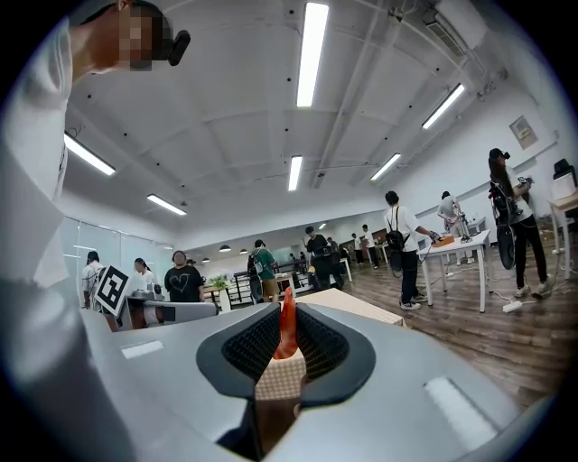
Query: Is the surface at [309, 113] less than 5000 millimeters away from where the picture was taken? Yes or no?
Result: yes
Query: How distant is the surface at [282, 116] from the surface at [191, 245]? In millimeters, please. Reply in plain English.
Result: A straight line from the surface at [191, 245] to the surface at [282, 116] would be 4537 millimeters long.
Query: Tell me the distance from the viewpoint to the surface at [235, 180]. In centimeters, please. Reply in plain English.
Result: The range from the camera to the surface at [235, 180] is 368.7 centimeters.
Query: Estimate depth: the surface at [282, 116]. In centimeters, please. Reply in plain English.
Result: The estimated depth of the surface at [282, 116] from the camera is 212.2 centimeters.
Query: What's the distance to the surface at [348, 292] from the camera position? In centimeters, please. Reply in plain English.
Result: The surface at [348, 292] has a depth from the camera of 292.7 centimeters.
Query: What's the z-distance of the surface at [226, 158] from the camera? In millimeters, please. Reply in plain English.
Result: From where the picture was taken, the surface at [226, 158] is about 2870 millimeters away.
